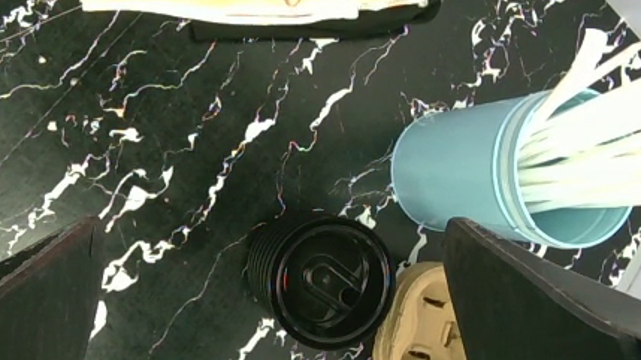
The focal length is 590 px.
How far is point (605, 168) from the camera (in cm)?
39.0
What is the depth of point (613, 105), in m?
0.38
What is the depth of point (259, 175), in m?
0.47
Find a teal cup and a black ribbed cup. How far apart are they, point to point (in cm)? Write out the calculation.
Teal cup: pixel (454, 159), depth ≈ 42.7 cm
Black ribbed cup: pixel (321, 271), depth ≈ 40.9 cm
Gap across the image ≈ 12.6 cm
Depth gap = 42.7 - 40.9 = 1.8 cm
Distance = √(gap across the image² + depth gap²) = √(12.6² + 1.8²) = 12.7 cm
